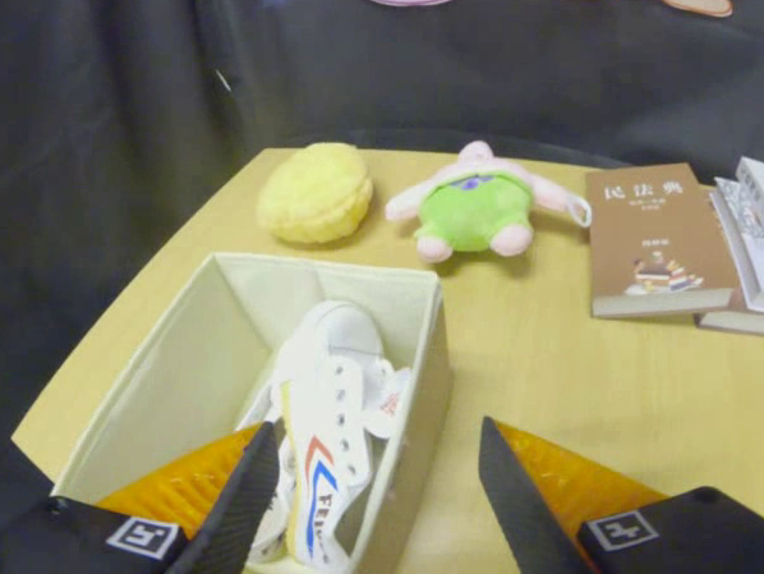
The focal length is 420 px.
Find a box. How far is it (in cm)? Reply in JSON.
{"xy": [159, 372], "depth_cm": 27.0}
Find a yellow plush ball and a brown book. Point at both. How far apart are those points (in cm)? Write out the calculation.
Yellow plush ball: at (314, 194), depth ≈ 50.9 cm
Brown book: at (657, 242), depth ≈ 41.8 cm
Gap across the image ≈ 41.3 cm
Depth gap = 50.9 - 41.8 = 9.1 cm
Distance = √(gap across the image² + depth gap²) = √(41.3² + 9.1²) = 42.3 cm
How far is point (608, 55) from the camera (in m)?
0.572
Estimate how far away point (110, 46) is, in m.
0.565
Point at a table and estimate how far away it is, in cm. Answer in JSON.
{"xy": [682, 411], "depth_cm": 31.7}
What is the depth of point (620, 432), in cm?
31.9
